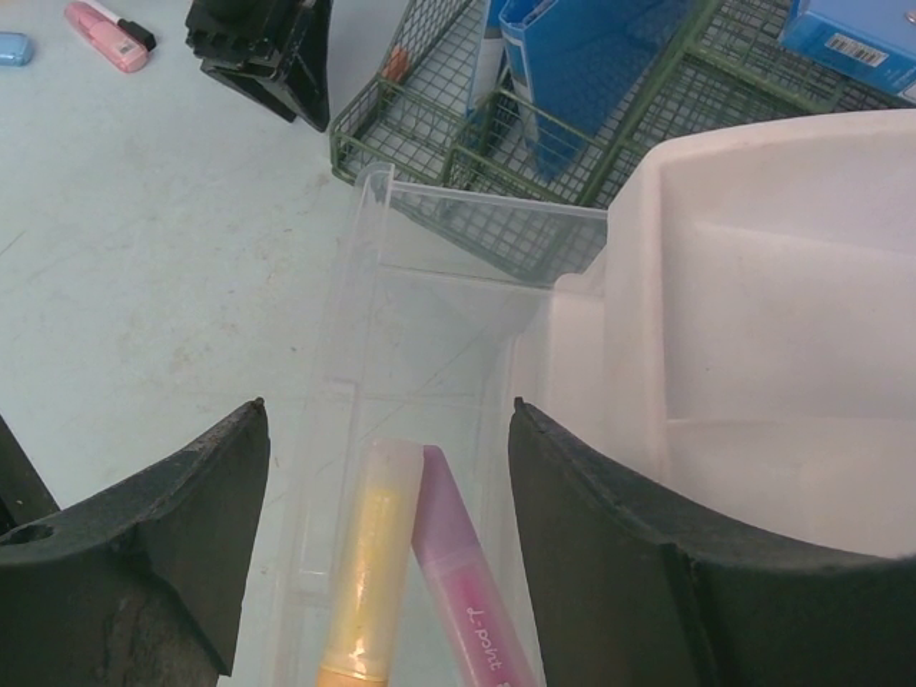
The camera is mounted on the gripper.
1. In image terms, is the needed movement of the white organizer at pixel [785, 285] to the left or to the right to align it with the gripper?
Left
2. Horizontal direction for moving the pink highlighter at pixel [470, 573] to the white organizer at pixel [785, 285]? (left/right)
Right
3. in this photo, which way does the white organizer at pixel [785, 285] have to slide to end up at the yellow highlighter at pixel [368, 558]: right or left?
Left
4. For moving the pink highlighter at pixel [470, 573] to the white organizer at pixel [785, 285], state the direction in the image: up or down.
Up
